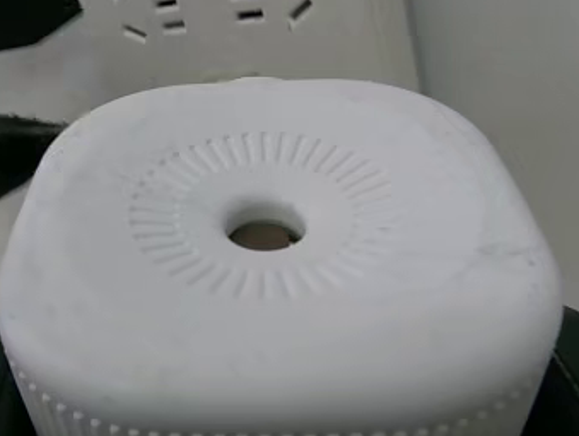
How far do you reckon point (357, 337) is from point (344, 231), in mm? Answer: 15
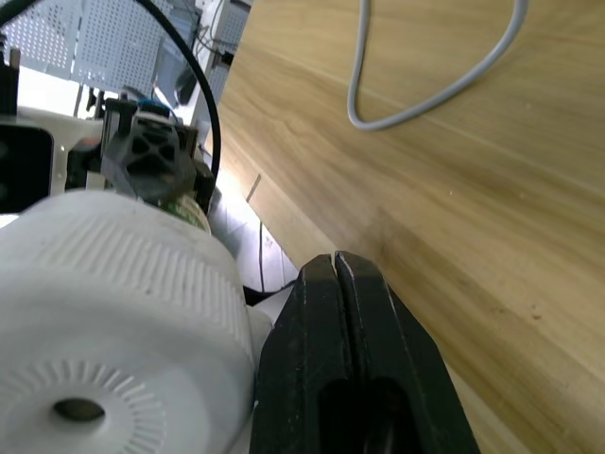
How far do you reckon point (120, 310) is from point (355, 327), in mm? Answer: 38
